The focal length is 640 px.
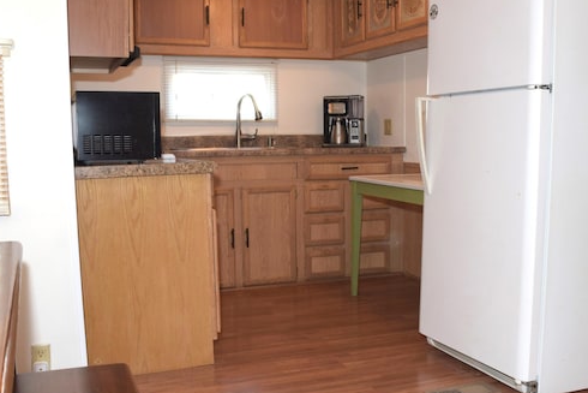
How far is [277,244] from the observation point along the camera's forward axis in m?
4.29

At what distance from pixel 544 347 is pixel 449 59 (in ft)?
4.03

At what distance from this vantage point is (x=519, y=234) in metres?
2.34

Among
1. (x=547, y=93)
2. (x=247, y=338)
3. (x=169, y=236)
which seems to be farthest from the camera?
(x=247, y=338)

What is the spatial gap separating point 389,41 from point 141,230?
214cm

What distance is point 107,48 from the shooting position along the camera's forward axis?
2.56 meters

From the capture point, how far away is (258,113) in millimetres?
4646

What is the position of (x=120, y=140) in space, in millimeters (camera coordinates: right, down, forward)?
(-734, -239, 2714)

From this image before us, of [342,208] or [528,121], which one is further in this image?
[342,208]

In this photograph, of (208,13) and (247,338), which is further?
(208,13)

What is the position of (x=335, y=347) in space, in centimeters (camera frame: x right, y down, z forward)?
(20, 72, 302)

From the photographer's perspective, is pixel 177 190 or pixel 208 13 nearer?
pixel 177 190

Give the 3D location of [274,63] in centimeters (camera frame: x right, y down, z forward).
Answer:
(-15, -101, 484)

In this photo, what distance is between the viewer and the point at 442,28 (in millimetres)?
2737

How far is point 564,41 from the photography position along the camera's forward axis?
89.2 inches

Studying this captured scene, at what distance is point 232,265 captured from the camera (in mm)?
4204

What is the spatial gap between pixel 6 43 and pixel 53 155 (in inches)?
16.7

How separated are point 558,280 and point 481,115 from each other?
0.70m

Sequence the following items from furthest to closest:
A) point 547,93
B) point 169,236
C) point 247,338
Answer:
1. point 247,338
2. point 169,236
3. point 547,93

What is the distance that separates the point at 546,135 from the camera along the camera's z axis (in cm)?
228

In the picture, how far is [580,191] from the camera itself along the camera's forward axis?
92.8 inches

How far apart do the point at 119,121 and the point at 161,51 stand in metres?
1.76

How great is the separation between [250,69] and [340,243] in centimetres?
148
